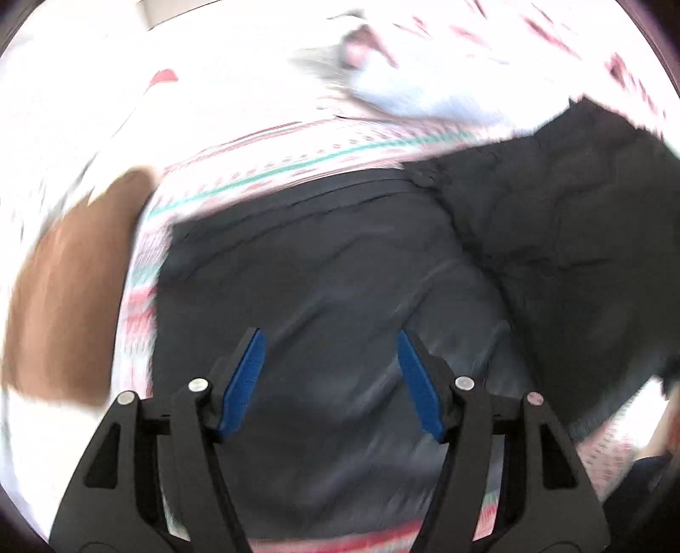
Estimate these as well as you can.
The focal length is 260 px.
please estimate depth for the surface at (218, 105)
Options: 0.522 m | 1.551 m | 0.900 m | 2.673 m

0.522 m

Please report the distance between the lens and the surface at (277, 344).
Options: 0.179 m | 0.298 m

0.179 m

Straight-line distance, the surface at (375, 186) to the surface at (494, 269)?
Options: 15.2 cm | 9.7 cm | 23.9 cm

15.2 cm

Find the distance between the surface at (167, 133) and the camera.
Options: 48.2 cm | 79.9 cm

48.2 cm

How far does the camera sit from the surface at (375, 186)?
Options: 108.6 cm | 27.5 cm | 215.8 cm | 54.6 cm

27.5 cm

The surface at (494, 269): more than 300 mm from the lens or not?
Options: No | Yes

No

